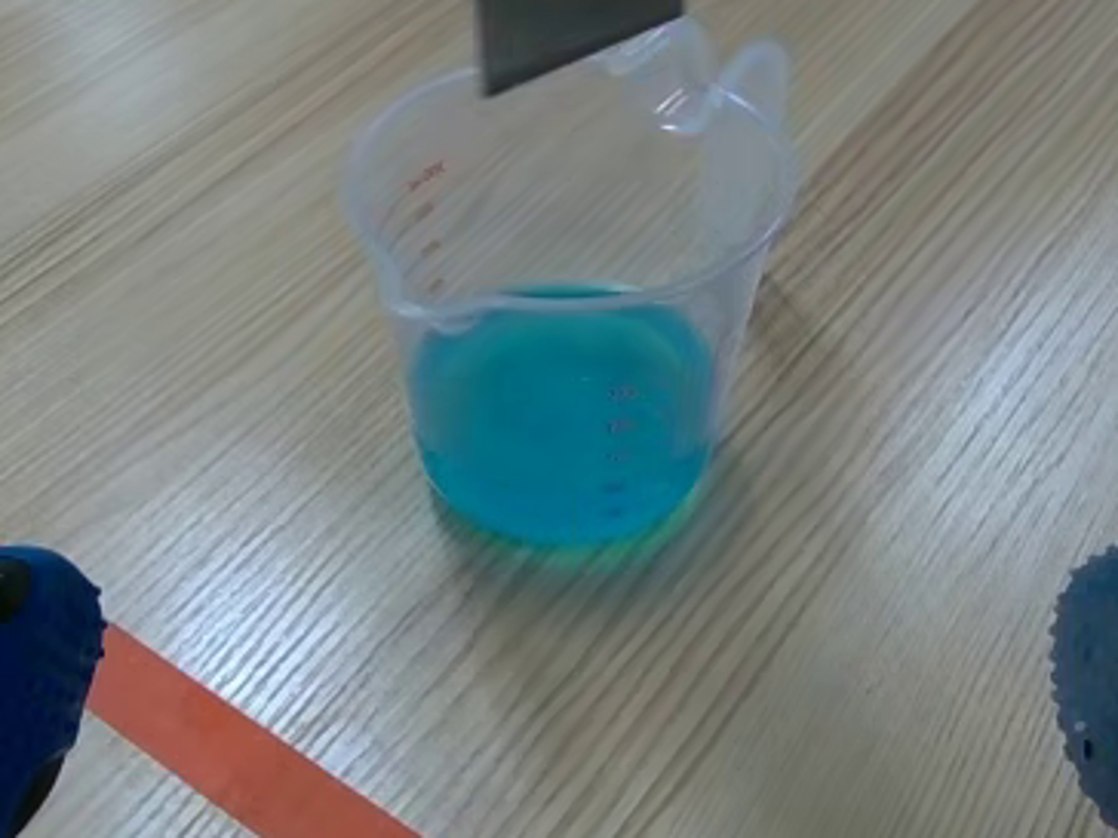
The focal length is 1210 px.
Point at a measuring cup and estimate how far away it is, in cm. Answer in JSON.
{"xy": [566, 231], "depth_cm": 30.7}
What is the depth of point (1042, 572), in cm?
27.5
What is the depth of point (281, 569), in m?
0.29
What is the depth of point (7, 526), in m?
0.31
